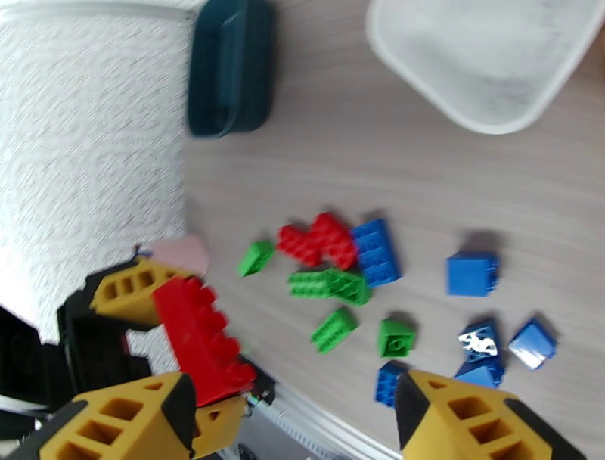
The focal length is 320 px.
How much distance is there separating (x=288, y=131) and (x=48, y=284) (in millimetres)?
641

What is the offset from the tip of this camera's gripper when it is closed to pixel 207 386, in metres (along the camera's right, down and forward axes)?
(-0.043, 0.018, 0.036)

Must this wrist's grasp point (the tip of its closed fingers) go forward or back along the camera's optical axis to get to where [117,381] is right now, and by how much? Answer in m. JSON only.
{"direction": "forward", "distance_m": 0.060}

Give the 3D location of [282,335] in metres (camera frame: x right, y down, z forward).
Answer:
(-0.027, 0.157, 0.482)

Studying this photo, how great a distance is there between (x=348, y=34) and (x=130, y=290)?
1.091 ft

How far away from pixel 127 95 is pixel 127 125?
71mm

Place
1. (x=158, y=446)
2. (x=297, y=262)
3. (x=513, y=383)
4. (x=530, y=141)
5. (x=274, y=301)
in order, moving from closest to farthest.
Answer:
1. (x=158, y=446)
2. (x=530, y=141)
3. (x=513, y=383)
4. (x=297, y=262)
5. (x=274, y=301)

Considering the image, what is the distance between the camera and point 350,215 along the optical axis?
351 millimetres

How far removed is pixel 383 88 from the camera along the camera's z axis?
29.2 cm

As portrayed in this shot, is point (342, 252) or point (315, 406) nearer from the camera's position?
point (342, 252)

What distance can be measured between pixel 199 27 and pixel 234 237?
0.38 metres

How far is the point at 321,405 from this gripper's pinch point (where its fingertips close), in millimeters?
412

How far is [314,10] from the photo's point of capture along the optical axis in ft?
1.09

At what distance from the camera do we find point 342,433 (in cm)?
41.3

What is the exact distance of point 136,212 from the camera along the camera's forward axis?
68.8 cm

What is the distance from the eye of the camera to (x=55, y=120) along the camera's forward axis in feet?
1.60

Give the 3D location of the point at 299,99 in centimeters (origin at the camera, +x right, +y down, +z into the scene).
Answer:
(-0.1, -17.0, 37.8)

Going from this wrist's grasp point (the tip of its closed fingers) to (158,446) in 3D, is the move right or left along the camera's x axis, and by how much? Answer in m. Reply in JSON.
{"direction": "left", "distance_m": 0.038}

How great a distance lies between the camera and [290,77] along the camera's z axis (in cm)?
38.3

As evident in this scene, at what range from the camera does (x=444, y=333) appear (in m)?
0.28

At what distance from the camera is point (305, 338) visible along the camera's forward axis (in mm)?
441

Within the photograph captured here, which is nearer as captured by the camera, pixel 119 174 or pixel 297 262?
pixel 297 262

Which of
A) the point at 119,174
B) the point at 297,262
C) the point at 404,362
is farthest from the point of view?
the point at 119,174

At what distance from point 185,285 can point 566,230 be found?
0.28 meters

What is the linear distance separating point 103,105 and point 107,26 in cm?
19.8

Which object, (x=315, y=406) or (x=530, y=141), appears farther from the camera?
(x=315, y=406)

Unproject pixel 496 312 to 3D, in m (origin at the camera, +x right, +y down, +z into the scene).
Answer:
(0.179, 0.071, 0.241)
